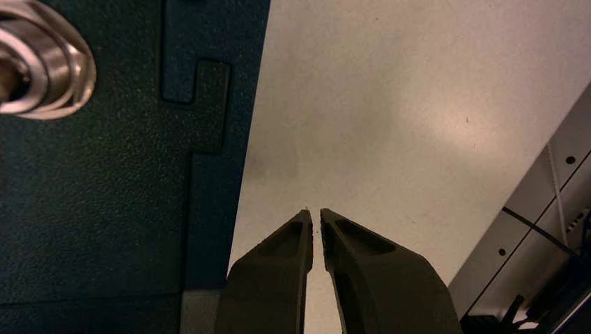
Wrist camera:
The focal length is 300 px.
From the lens, the spot at pixel column 339, row 223 is about 11.5 cm away.
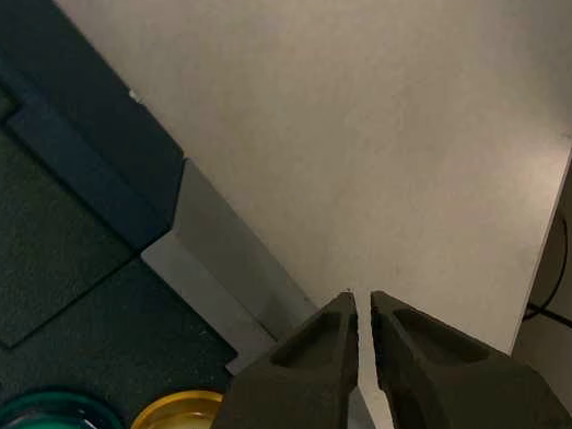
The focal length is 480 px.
From the lens, the spot at pixel column 541, row 108 is about 20.1 cm away.
